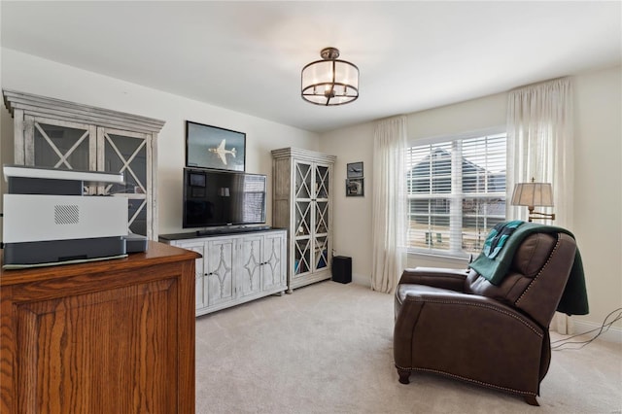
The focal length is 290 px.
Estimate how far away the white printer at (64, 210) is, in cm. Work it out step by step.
Edges: (3, 217), (128, 216)
Actual size ≈ 35.1 cm
Size in the image = sqrt((128 - 3)^2 + (217 - 216)^2) = 125 px
Depth = focal length * actual size / size in the image = 290 * 35.1 / 125 = 81.4 cm
